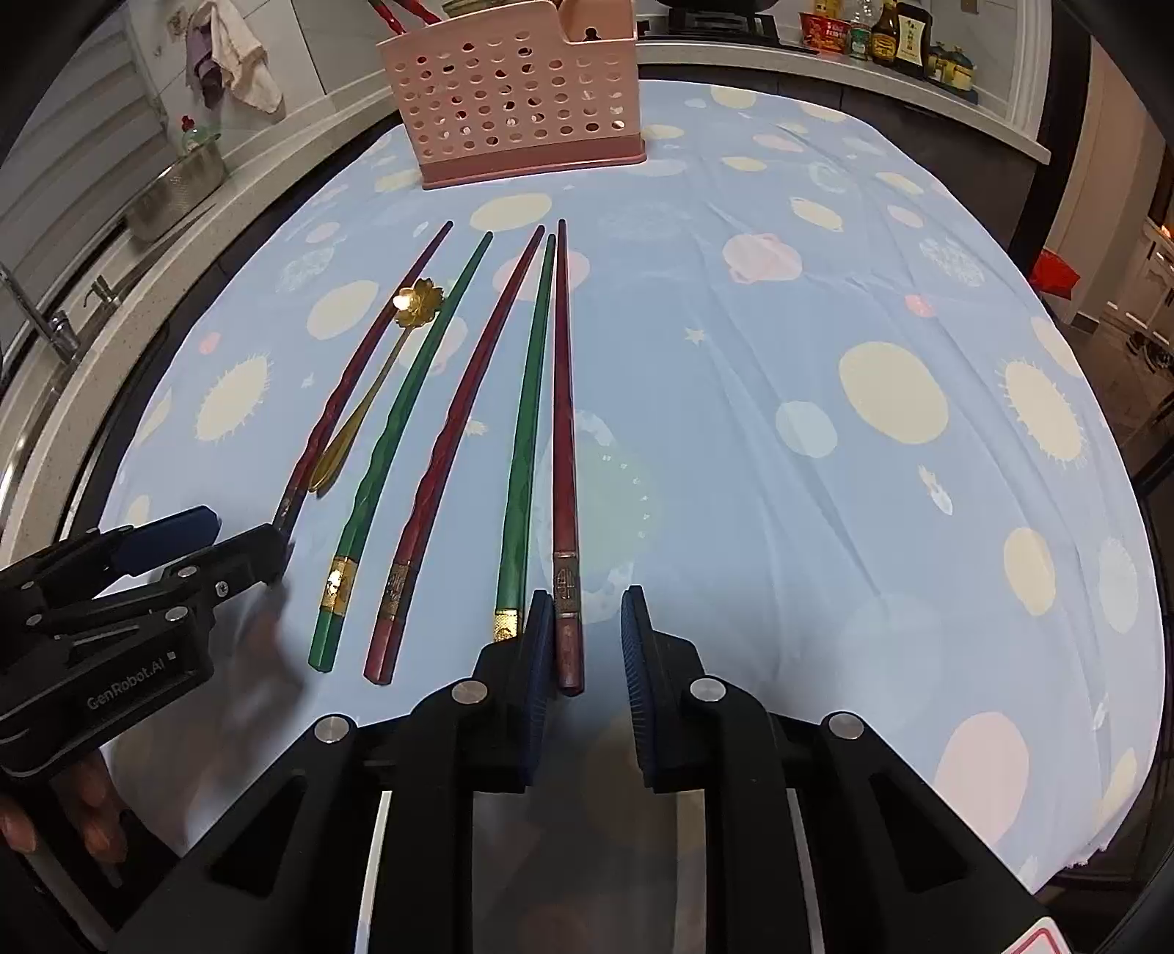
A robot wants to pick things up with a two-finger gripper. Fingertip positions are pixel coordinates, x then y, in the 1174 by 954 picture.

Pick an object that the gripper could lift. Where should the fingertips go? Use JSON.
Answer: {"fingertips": [[394, 286], [453, 329]]}

